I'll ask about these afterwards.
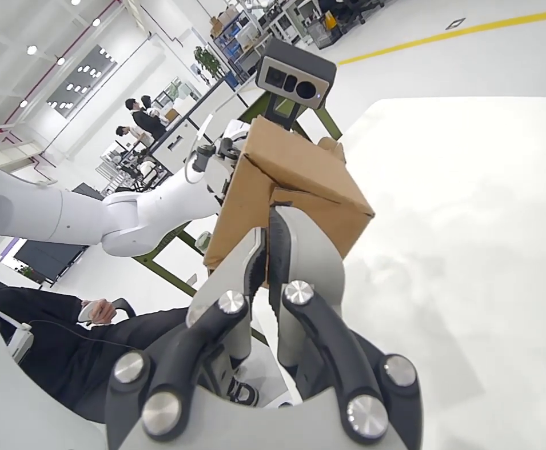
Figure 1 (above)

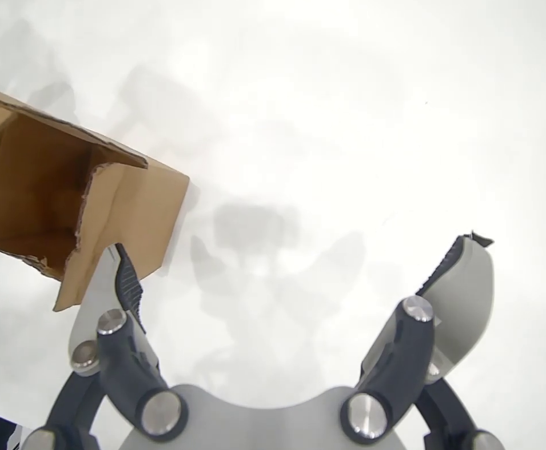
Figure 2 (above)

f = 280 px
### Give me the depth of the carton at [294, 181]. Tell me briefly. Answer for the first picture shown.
It's 149 millimeters away.

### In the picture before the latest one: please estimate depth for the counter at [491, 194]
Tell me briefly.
Maybe 368 millimeters.

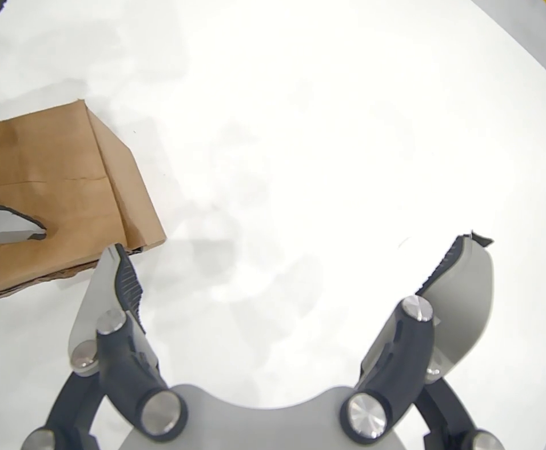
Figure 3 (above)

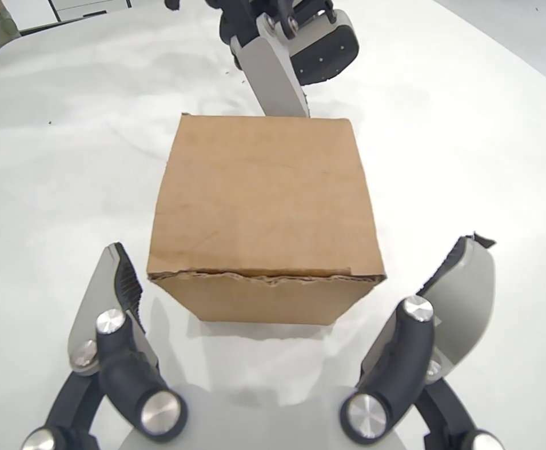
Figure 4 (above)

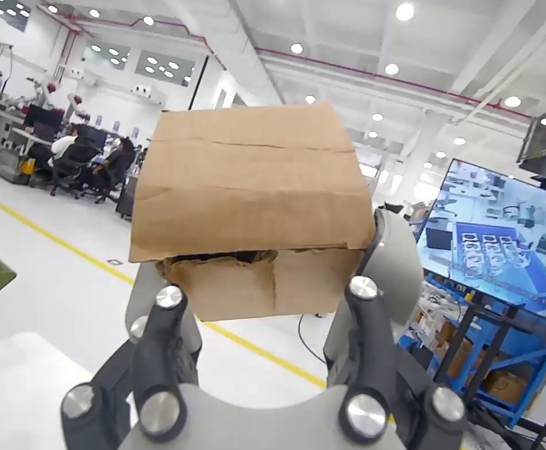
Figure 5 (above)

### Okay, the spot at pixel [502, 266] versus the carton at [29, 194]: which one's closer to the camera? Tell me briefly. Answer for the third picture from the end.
Going with the carton at [29, 194].

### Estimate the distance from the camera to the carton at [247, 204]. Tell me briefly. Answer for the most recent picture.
I'd estimate 91 millimeters.

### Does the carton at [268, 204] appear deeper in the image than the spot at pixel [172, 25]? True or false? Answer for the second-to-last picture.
false

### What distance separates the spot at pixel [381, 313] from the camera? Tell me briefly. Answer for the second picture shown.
Depth: 239 millimeters.

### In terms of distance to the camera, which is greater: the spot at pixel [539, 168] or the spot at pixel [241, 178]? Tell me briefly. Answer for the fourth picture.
The more distant is the spot at pixel [539, 168].

